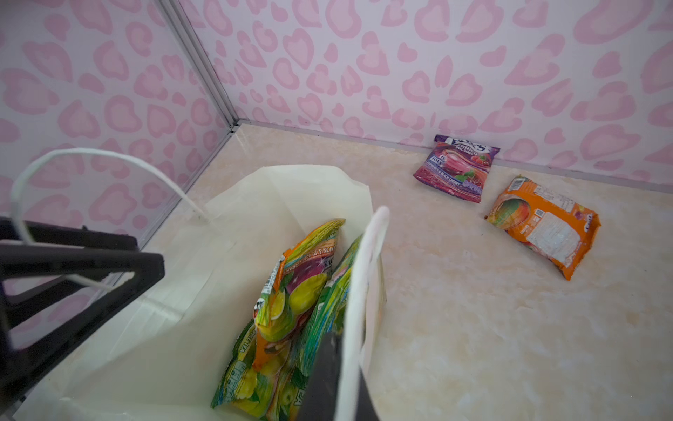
TCP to the green packet at (330,306) along tool axis - 8.9 centimeters
the green packet at (330,306) sideways correction - left 0.4 centimeters
